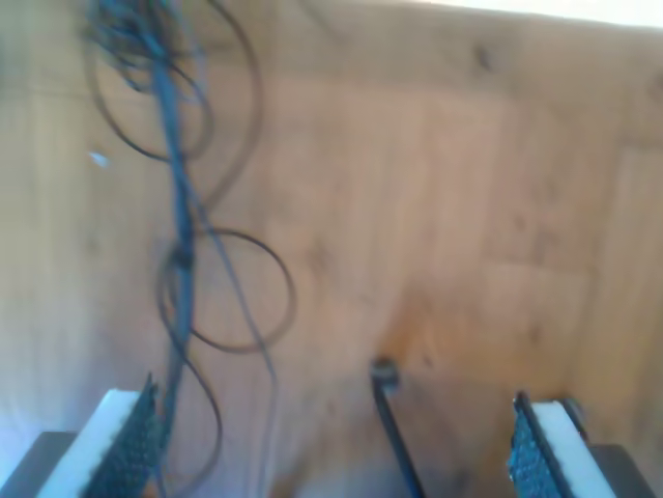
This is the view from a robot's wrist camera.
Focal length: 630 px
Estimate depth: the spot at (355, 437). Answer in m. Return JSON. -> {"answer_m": 0.386}
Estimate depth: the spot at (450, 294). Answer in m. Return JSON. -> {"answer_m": 0.358}
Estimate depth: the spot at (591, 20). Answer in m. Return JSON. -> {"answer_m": 0.316}
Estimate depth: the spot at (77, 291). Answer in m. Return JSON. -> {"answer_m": 0.356}
